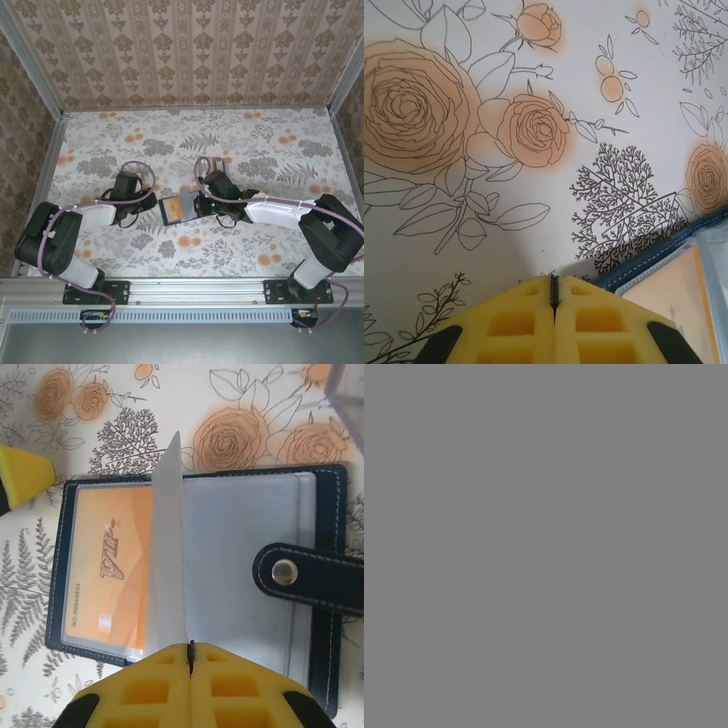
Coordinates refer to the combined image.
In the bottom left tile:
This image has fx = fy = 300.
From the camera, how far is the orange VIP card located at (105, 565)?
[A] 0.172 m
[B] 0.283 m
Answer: [A]
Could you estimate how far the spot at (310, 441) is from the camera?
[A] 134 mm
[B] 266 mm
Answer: [A]
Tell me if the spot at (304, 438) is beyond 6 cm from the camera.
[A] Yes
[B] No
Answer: [A]
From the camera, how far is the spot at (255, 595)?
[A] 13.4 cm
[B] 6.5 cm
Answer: [A]
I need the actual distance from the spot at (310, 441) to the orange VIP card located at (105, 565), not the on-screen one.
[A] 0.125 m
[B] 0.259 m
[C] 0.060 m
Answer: [A]
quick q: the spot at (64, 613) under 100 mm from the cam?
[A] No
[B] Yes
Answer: [A]
